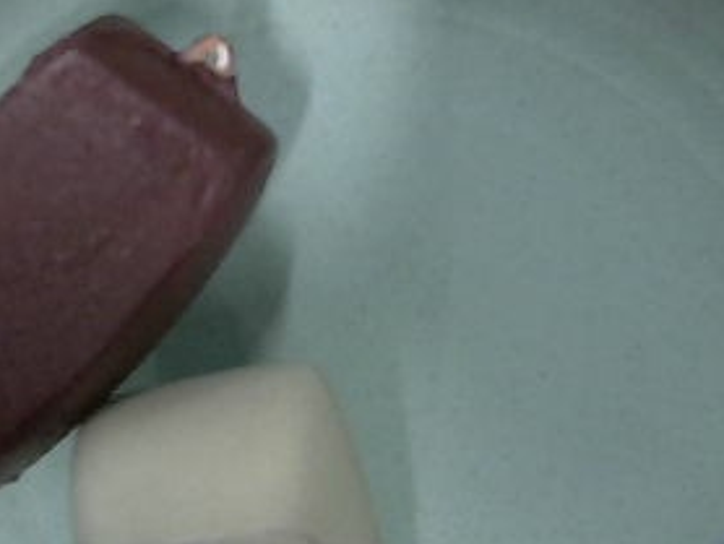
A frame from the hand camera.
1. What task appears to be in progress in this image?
The task is not clear from this image, which shows only two partly visible objects against a pale green surface.
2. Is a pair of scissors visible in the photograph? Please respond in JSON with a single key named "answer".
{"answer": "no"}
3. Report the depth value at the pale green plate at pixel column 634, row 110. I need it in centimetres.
18.9
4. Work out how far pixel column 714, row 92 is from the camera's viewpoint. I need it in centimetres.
18.6
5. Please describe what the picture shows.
The picture shows a dark reddish-brown object with a small pale protrusion at its end and a cream-coloured rounded object, both partly out of frame, against a smooth pale green surface.
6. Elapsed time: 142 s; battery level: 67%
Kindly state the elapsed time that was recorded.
The recorded elapsed time is 142 s.
